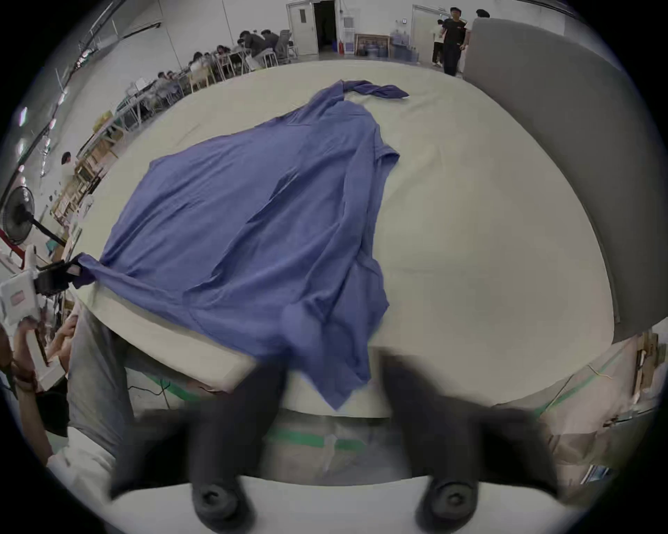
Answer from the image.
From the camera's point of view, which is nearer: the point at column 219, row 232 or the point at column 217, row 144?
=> the point at column 219, row 232
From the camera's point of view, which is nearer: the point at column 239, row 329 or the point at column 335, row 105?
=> the point at column 239, row 329
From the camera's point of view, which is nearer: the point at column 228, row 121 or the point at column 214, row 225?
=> the point at column 214, row 225
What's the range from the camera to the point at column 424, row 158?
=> 10.0 inches
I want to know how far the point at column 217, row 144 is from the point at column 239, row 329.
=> 14.9 inches
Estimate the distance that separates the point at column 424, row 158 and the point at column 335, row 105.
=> 9.5 inches
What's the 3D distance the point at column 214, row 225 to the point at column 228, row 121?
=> 14.5 inches
